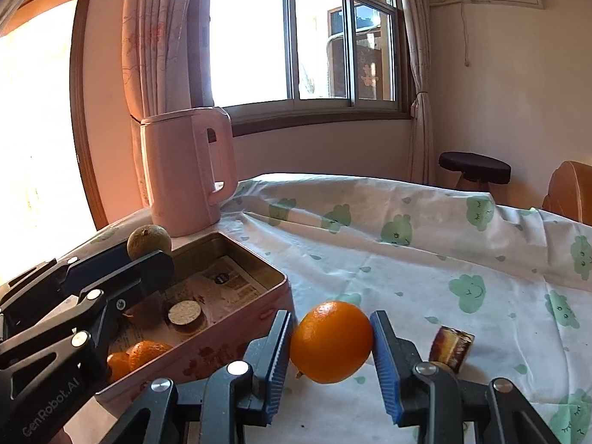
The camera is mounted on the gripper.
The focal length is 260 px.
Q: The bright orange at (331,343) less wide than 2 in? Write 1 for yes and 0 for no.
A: 1
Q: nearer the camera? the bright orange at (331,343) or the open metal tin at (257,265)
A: It's the bright orange.
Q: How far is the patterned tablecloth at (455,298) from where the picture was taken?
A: About 25.2 cm from the camera.
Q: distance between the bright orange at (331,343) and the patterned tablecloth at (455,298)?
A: The distance is about 20.2 cm.
